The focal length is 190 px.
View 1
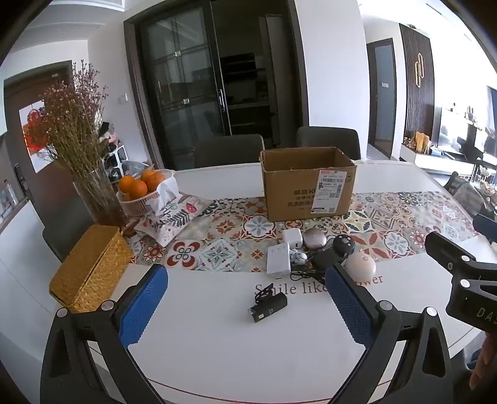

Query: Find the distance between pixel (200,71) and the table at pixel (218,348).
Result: around 185.7 cm
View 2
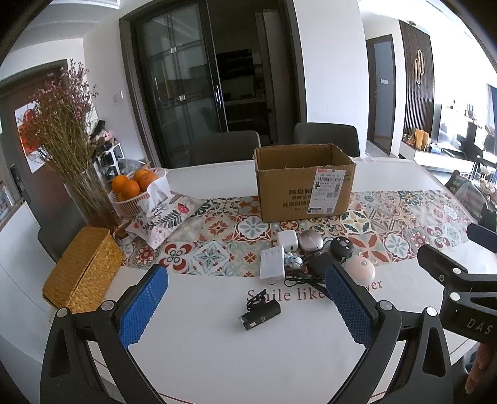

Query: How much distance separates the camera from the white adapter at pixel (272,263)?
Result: around 36.2 cm
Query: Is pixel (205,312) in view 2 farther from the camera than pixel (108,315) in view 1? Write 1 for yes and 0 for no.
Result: 1
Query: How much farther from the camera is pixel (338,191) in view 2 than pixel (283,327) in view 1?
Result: 13.7 cm
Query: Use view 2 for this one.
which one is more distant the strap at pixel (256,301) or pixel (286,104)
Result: pixel (286,104)
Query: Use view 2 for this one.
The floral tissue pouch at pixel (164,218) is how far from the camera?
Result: around 47.3 cm
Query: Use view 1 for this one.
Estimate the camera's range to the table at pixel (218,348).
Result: around 26.6 cm
